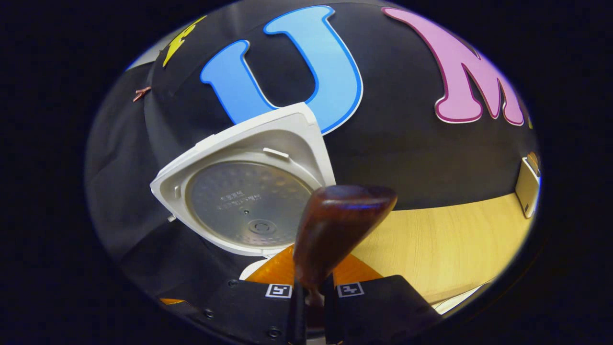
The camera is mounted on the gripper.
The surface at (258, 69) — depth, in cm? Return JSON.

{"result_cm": 19.9}

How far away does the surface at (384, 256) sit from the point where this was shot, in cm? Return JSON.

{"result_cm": 31.6}

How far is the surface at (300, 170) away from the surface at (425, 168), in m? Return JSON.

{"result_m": 0.294}

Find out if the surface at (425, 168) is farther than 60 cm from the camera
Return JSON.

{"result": false}

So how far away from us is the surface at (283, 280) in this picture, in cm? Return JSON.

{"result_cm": 7.5}

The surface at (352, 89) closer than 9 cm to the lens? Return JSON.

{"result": false}

